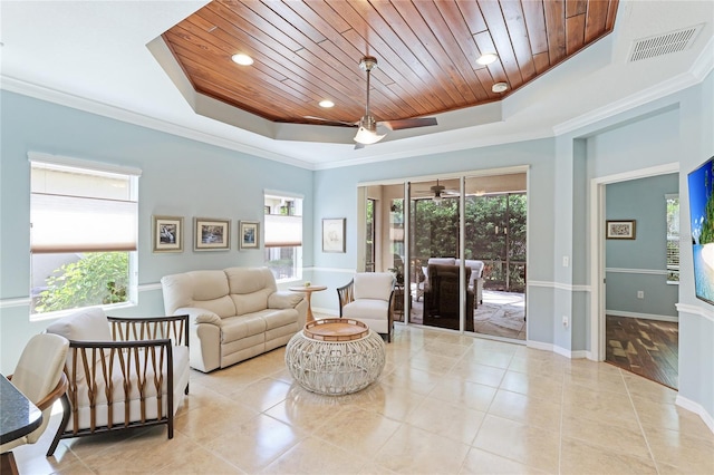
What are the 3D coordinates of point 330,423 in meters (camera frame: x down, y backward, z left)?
(1.44, -2.61, 0.20)

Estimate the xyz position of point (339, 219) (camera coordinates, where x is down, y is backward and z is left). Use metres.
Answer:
(-0.34, -6.18, 0.32)

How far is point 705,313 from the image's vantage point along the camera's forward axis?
105 inches

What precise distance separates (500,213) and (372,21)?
10.9ft

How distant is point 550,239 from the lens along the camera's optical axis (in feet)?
14.3

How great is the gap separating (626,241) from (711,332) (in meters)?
4.07

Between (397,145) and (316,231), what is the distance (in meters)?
2.36

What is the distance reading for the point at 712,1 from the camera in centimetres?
194

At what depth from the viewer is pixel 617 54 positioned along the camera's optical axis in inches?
99.2

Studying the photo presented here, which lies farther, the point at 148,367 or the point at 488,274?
the point at 488,274

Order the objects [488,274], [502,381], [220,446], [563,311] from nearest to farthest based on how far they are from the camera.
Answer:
[220,446] → [502,381] → [563,311] → [488,274]

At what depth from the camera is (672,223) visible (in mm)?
5609

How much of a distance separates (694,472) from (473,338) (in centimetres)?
277

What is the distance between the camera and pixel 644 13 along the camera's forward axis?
2.05m

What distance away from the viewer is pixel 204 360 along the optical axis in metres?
3.47

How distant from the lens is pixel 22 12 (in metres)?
2.05

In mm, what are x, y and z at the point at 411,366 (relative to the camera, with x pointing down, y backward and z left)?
(1435, -3754, -603)

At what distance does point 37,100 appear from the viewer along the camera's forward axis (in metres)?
3.12

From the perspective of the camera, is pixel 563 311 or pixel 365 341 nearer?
pixel 365 341

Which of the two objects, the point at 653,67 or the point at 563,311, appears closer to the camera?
the point at 653,67

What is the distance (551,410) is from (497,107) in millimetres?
3237

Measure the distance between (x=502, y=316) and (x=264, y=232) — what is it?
390cm

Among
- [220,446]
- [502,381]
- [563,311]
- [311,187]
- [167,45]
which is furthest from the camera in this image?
[311,187]
